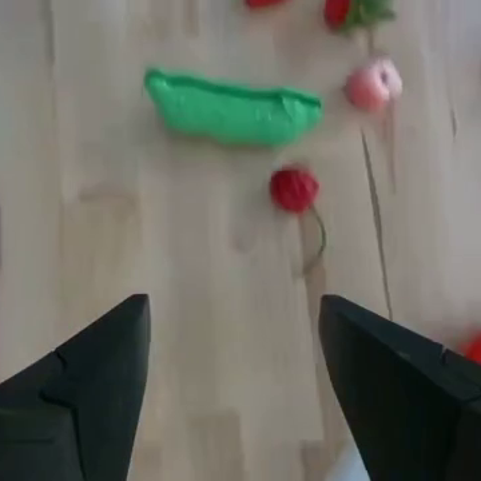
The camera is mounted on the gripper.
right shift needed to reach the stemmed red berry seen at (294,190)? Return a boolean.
True

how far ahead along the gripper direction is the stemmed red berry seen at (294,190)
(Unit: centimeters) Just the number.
13.0

